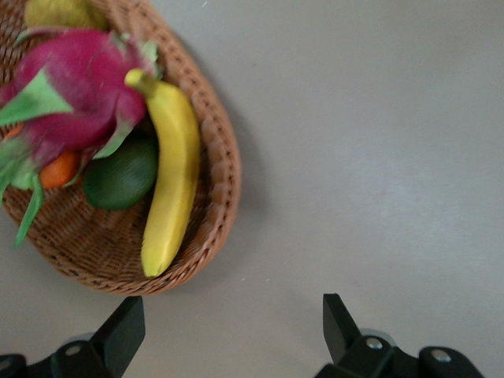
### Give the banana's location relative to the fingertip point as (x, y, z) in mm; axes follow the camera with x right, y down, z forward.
[-64, -132, 108]

